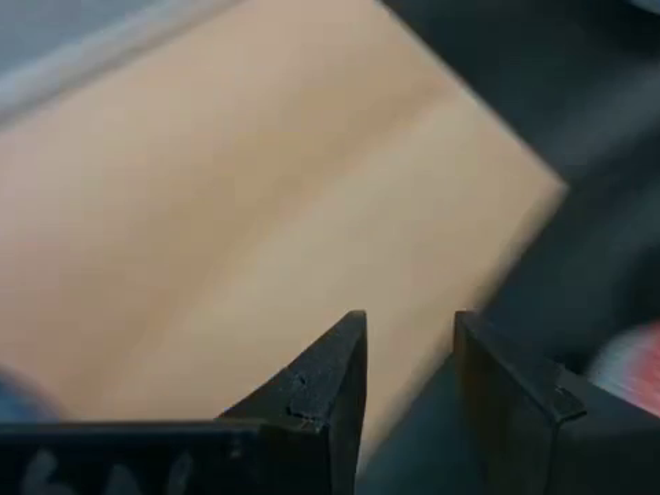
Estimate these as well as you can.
distance camera to the spot at (245, 407) (millimeters):
63
farther of the spot at (193, 286) and the spot at (253, 403):
spot at (193, 286)
the spot at (234, 83) vs the spot at (98, 337) nearer camera:
spot at (98, 337)
